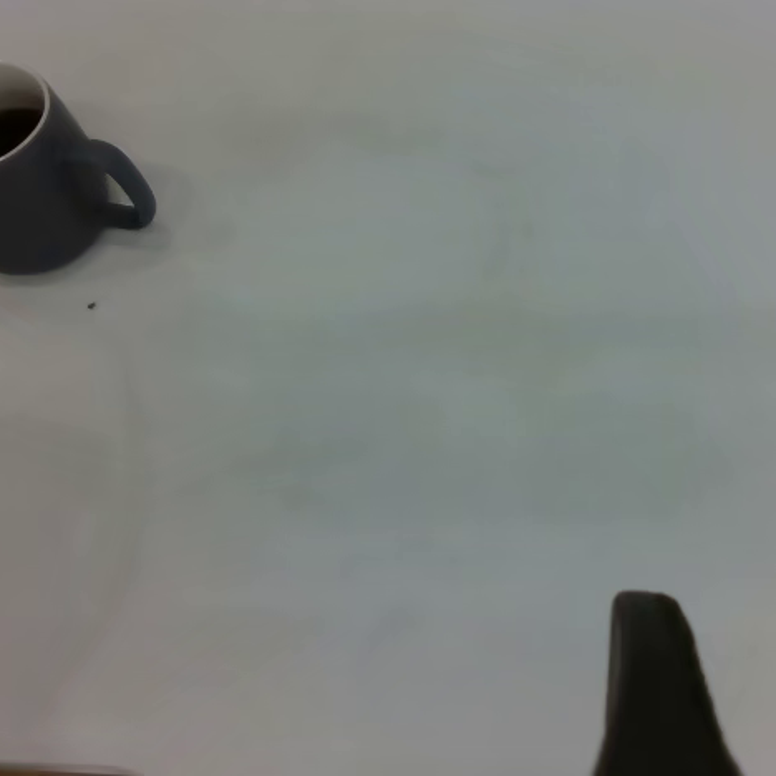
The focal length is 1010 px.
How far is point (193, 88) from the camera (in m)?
0.614
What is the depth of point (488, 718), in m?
0.443
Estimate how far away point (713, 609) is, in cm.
46.6
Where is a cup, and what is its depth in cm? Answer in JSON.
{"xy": [9, 178], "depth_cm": 48.9}
